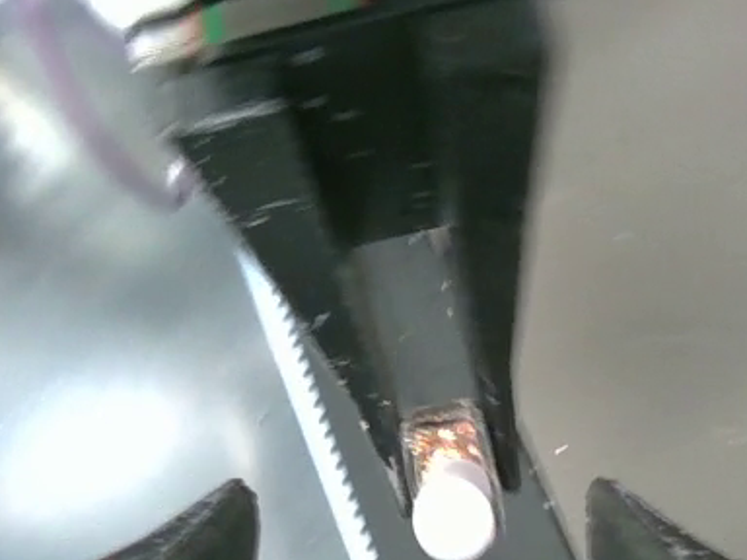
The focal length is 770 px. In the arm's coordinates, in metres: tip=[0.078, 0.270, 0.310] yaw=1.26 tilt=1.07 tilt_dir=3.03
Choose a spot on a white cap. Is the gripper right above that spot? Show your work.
White cap: pixel (454, 512)
Where the gripper would land: (424, 494)
Error right in the image ≈ 0.006 m
Error up in the image ≈ -0.003 m
Image right, in the arm's axes = (cos(yaw), sin(yaw)) = (cos(1.26), sin(1.26)) = (0.306, 0.952)
Image up, in the arm's axes = (-sin(yaw), cos(yaw)) = (-0.952, 0.306)
Move = error right × image right + error up × image up = 0.006 × (0.306, 0.952) + (-0.003) × (-0.952, 0.306) = (0.005, 0.005) m
New position = tip + move = (0.078, 0.270) + (0.005, 0.005) = (0.083, 0.275) m
Distance to move = √(0.005² + 0.005²) = 0.007 m
Lined up (within 0.02 m)? 0.007 < 0.02, so yes
